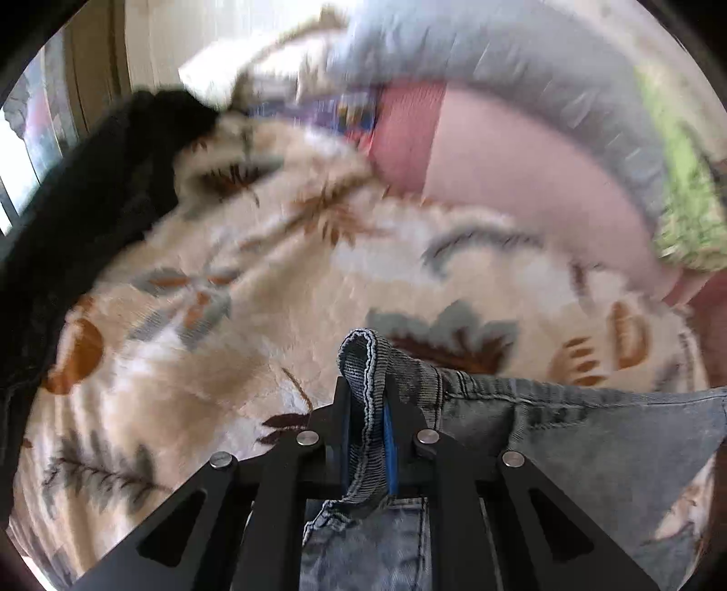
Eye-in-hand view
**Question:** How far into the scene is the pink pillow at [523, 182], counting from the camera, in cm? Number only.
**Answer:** 33.3

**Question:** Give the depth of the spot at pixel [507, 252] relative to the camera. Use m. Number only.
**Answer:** 0.319

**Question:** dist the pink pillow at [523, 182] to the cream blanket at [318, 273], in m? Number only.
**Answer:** 0.330

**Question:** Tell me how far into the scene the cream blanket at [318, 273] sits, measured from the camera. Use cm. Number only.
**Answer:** 25.7

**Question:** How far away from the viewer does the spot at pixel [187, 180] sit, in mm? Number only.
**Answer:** 304

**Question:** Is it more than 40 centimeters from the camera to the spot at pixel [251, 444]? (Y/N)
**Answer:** N

